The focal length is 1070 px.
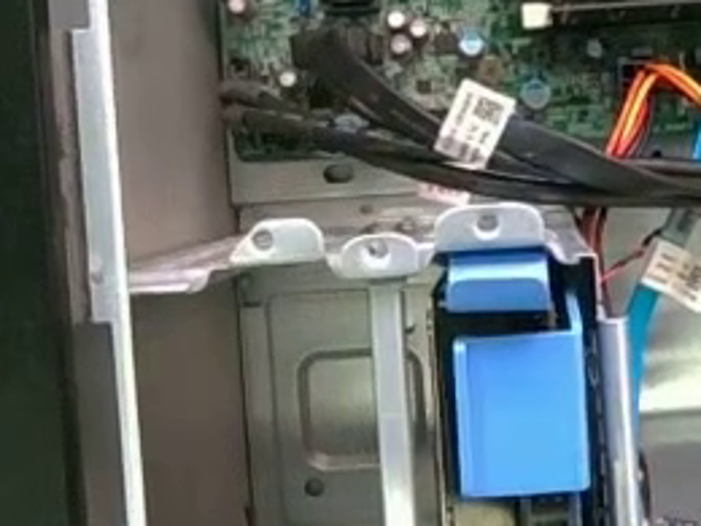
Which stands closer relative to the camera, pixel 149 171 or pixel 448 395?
pixel 448 395

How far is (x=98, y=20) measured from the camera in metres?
0.169

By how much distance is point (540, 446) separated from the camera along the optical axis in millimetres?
175

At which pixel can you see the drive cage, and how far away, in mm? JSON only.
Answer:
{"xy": [322, 435], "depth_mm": 342}

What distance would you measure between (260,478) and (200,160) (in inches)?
4.19

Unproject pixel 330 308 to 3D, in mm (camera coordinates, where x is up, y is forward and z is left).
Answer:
(-14, 339, 5)

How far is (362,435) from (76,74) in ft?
0.639

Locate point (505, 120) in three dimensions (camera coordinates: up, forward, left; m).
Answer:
(0.032, 0.238, -0.035)

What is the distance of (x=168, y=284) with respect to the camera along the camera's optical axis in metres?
0.182

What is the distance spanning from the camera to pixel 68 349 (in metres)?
0.169

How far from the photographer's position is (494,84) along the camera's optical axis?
12.16 inches

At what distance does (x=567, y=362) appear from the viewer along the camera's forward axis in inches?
6.85

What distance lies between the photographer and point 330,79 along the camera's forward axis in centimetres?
26.5

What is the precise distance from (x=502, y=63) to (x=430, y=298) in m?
0.143

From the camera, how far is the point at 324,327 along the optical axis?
339 mm

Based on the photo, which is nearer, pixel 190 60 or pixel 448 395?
pixel 448 395

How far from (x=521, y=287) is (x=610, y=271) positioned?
88mm

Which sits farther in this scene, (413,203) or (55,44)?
(413,203)
